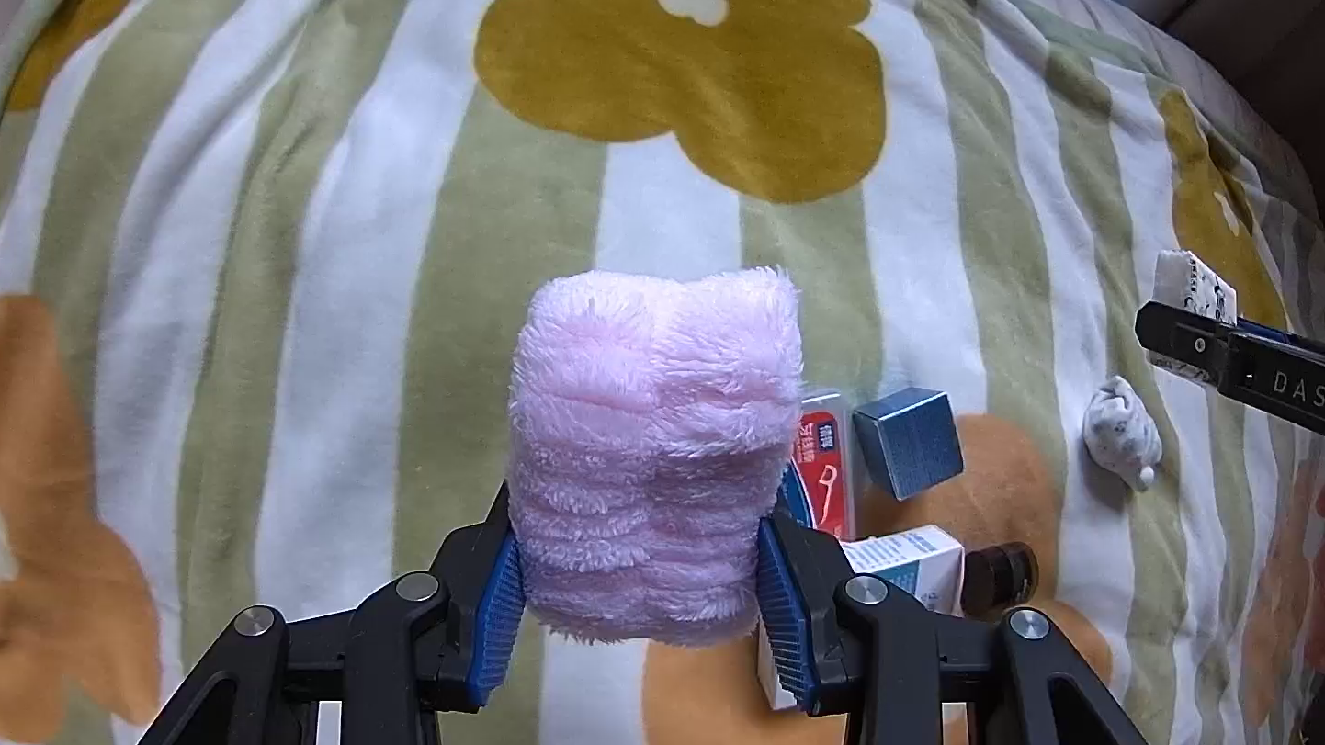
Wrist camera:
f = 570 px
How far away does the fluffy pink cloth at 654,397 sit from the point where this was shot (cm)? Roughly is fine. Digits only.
9
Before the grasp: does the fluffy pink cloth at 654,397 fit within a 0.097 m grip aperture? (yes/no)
Yes
